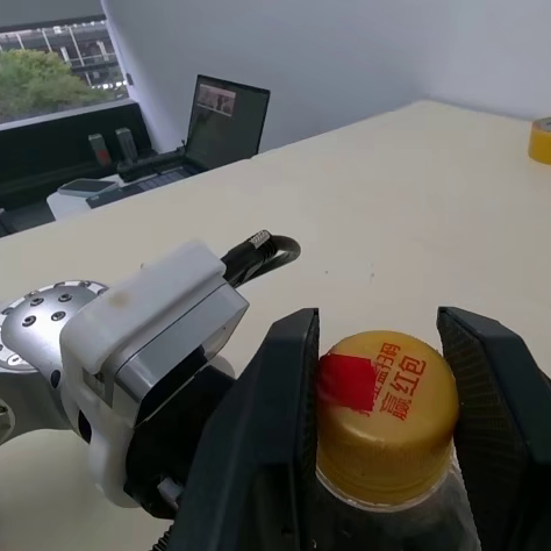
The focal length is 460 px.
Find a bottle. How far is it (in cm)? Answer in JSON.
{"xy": [390, 500], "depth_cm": 8.4}
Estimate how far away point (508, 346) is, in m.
0.077
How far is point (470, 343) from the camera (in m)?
0.082
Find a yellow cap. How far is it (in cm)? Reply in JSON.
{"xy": [381, 456], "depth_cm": 7.8}
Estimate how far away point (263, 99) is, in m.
0.834
